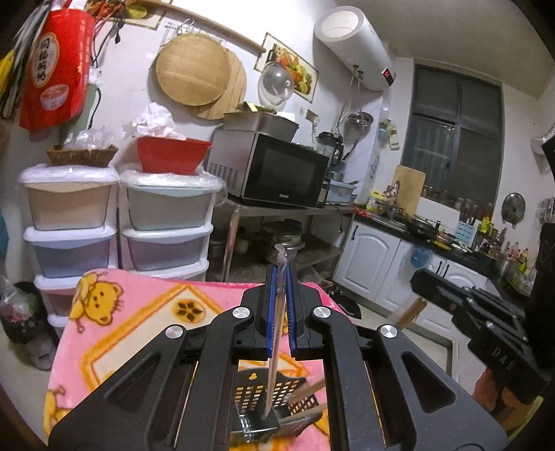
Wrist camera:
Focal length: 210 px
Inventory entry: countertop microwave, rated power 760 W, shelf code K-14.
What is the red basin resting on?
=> a stack of plastic storage bins
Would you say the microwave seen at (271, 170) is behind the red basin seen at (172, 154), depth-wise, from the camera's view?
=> yep
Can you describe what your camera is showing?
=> Your black gripper is reaching over a kitchen table with a pink cloth and a dark utensil holder, with a microwave, stacked bins and white cabinets behind.
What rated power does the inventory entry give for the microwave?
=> 760 W
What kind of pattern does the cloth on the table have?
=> yellow cartoon figures on pink
